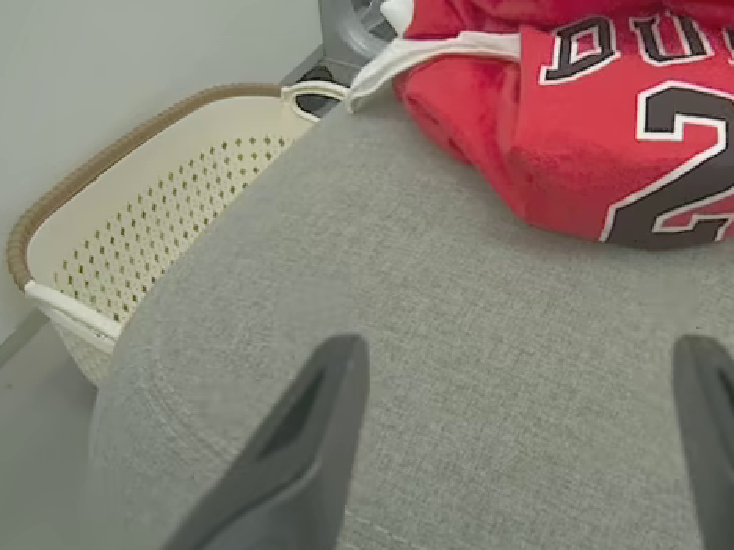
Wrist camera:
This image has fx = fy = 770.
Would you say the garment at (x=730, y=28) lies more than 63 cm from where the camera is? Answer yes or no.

No.

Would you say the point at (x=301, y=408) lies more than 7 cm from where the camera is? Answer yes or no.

Yes.

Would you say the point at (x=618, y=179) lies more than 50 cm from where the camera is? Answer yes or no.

No.

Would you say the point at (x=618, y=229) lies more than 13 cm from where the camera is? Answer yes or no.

Yes.

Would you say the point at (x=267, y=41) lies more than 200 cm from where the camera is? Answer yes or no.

No.

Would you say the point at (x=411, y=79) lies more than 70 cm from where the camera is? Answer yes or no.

No.

